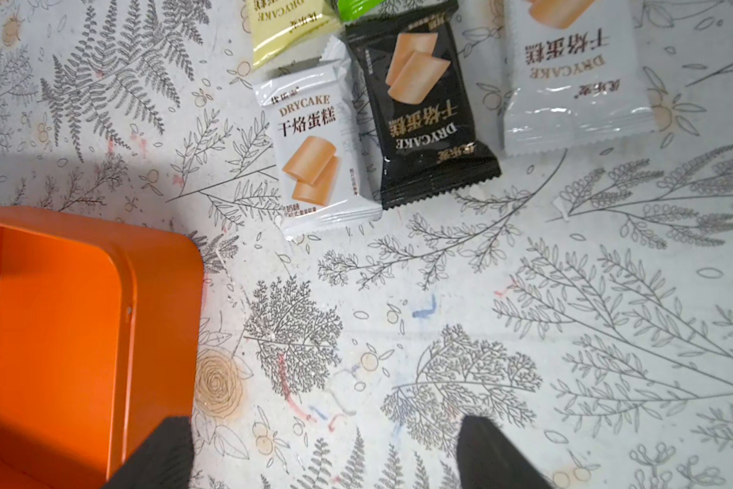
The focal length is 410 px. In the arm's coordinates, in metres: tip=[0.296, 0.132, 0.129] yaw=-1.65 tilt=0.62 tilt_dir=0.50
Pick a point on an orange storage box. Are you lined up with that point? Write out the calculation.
Orange storage box: pixel (52, 323)
Spot straight below the gripper: (409, 327)
Error right in the picture: about -0.250 m
Error up in the picture: about -0.020 m
Picture right, in the arm's axes = (cos(yaw), sin(yaw)) = (cos(-1.65), sin(-1.65)) = (-0.079, -0.997)
Picture up, in the arm's axes = (-sin(yaw), cos(yaw)) = (0.997, -0.079)
Move = error right * picture right + error up * picture up = -0.250 * (-0.079, -0.997) + (-0.020) * (0.997, -0.079) = (0.000, 0.251) m
New position = tip + move = (0.296, 0.132) + (0.000, 0.251) = (0.296, 0.383) m
Distance to move = sqrt(0.000^2 + 0.251^2) = 0.251 m
Lined up (within 0.02 m)? 0.251 >= 0.02, so no
